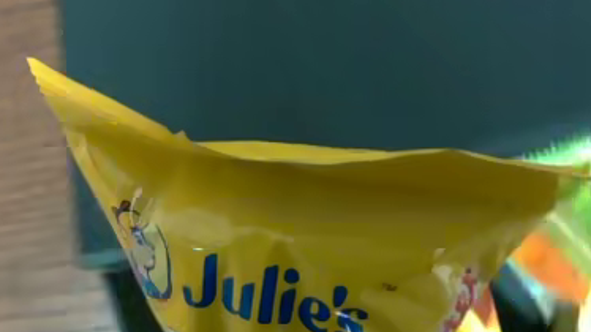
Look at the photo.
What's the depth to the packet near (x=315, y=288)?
6 centimeters
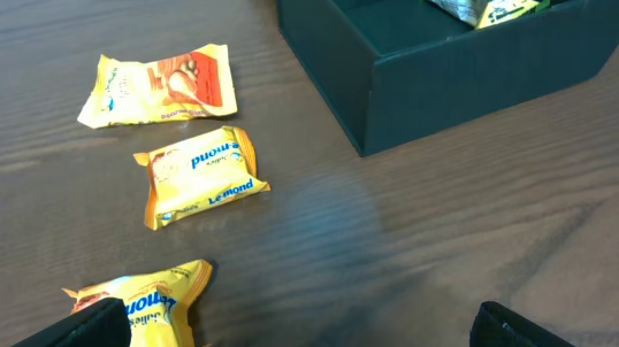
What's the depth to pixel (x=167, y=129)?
29 centimeters
